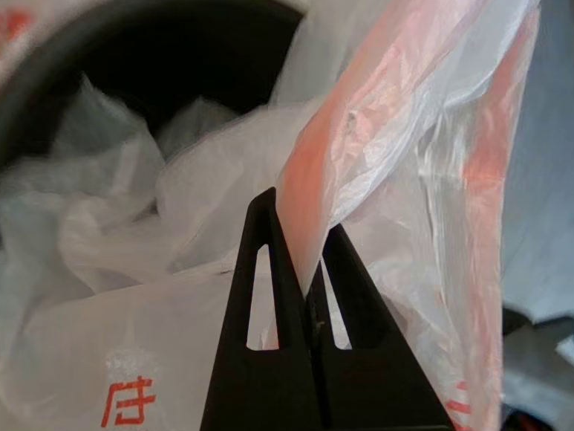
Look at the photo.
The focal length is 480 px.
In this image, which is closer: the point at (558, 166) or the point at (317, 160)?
the point at (317, 160)
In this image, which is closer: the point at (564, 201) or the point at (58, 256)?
the point at (58, 256)
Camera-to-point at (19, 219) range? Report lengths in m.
0.200 m
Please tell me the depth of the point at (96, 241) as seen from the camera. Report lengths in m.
0.204 m
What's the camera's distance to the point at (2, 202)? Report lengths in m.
0.203 m
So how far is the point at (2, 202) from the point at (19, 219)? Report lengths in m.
0.012 m
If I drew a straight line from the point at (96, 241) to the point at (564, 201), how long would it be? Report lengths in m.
0.972 m
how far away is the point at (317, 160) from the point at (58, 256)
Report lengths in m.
0.137 m
